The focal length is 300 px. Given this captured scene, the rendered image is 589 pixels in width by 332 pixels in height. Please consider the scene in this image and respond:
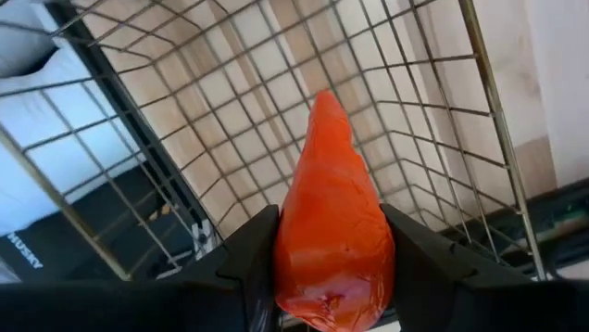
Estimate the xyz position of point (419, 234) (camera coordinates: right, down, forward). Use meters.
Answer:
(0.034, 0.019, 0.080)

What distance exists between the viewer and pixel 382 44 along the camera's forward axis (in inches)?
9.45

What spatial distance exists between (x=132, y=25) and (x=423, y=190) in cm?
28.8

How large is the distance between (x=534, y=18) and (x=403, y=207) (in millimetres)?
184

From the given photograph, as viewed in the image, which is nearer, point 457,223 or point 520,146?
point 520,146

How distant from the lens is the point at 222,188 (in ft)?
0.943

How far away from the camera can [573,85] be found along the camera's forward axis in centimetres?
24.2

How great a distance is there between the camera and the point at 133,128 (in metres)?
0.271

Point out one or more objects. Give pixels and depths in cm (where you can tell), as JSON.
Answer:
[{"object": "orange carrot", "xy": [332, 222], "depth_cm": 8.9}, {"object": "mesh basket", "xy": [231, 121]}]

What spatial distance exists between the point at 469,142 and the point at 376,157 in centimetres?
8.3

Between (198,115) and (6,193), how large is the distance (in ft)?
1.070

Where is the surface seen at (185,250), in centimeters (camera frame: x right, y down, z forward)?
(-11.2, 8.8, 31.0)

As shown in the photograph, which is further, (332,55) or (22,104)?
(22,104)

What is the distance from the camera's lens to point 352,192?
9.8cm

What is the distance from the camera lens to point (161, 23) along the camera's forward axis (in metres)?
0.243

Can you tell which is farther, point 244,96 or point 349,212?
point 244,96

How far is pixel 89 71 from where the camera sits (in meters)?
0.255

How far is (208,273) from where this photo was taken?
61mm
